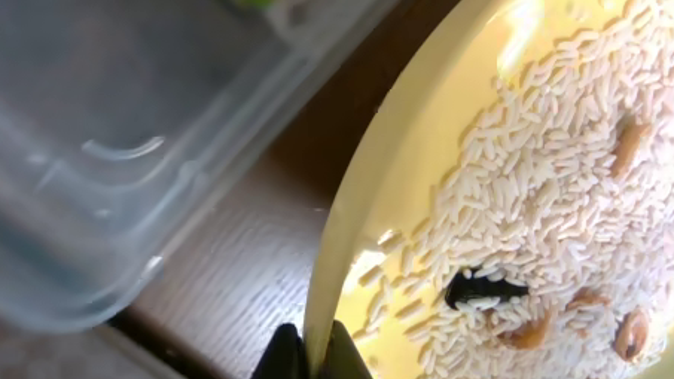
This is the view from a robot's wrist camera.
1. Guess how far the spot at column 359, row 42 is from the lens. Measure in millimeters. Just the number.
221
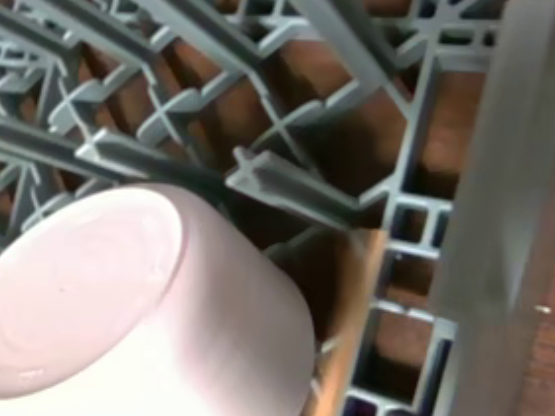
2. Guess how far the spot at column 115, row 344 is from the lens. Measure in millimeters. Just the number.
149
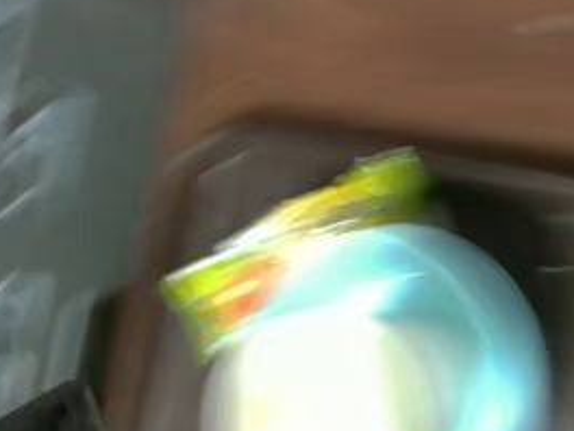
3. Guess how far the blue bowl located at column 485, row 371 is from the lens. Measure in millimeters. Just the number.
254
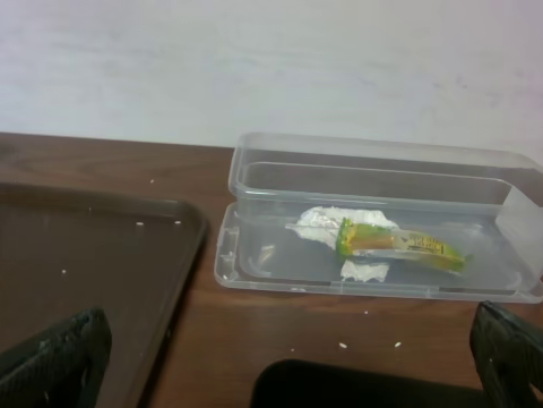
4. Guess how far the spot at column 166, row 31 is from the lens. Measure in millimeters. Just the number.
513
